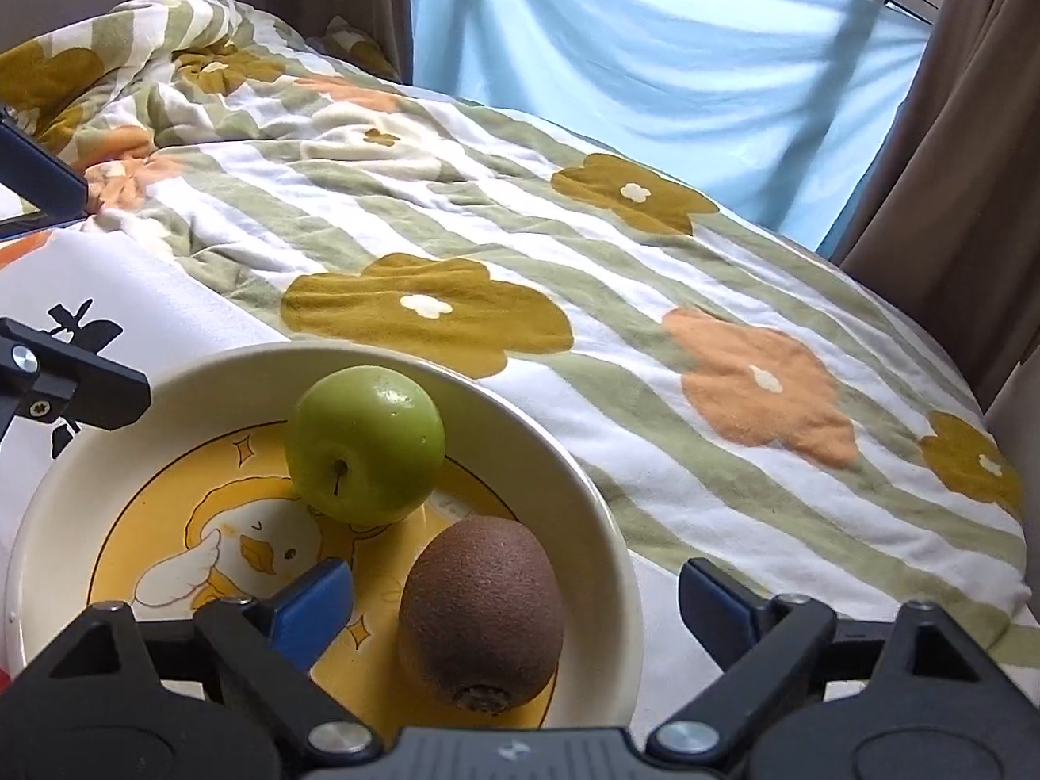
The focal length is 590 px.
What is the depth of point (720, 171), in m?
1.268
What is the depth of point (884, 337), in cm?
85.5
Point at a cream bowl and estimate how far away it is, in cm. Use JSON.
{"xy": [608, 574], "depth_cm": 18.8}
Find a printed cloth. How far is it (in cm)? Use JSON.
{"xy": [132, 288], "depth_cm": 27.4}
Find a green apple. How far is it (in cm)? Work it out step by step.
Position in the image: (366, 443)
Edge pixels: (290, 415), (438, 477)
Size in the image = √((438 − 290)² + (477 − 415)²) = 160 px
Real size ≈ 5.4 cm
Distance from the camera = focal length × real size ÷ size in the image = 590 × 5.4 ÷ 160 = 19.9 cm
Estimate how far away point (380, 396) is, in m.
0.187
